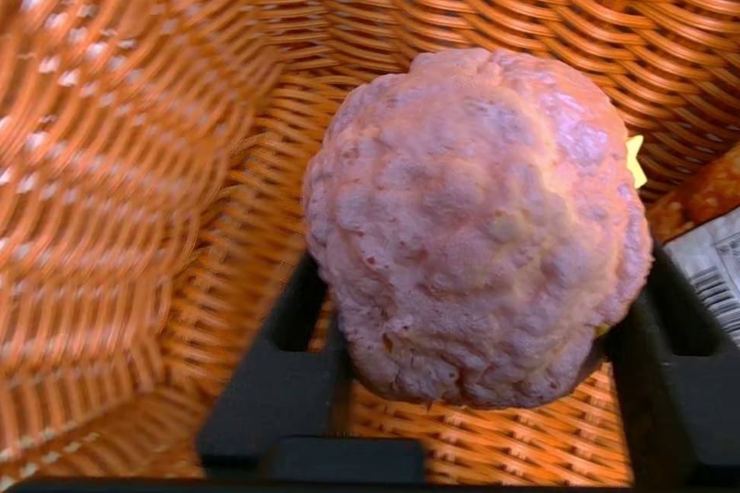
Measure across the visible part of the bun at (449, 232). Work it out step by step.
Actual span ≈ 6.3 cm
Endpoints: (308, 245), (645, 214)
Span in the image = √((645 − 308)² + (245 − 214)²) = 338 px
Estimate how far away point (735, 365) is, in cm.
8.2
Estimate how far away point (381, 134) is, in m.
0.086
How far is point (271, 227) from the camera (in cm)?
16.7
